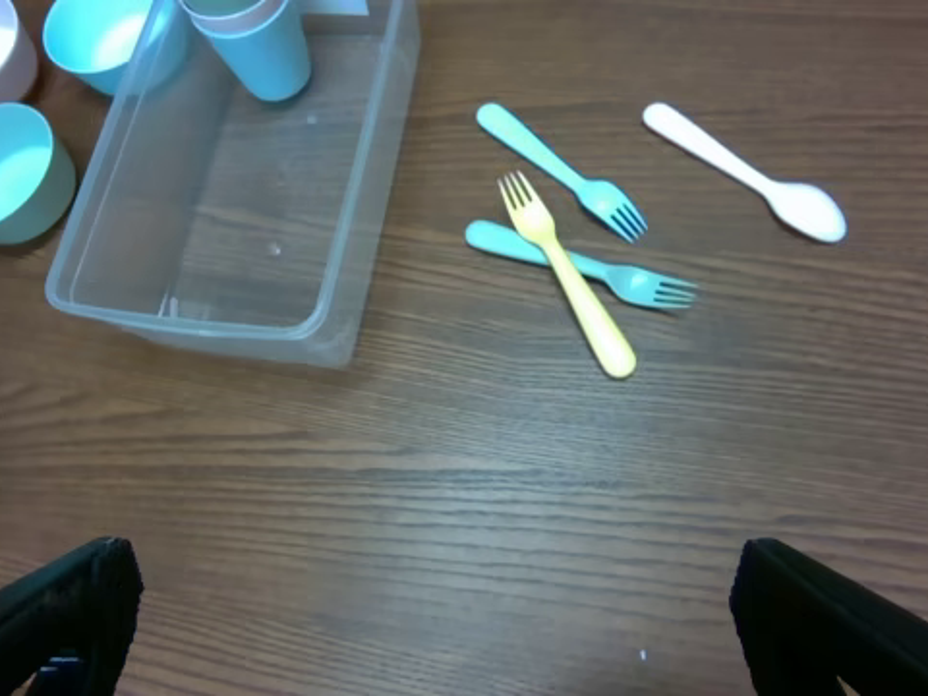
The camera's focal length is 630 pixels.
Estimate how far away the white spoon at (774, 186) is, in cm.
42.6
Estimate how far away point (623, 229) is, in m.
0.434
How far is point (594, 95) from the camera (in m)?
0.477
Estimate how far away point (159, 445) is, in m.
0.446
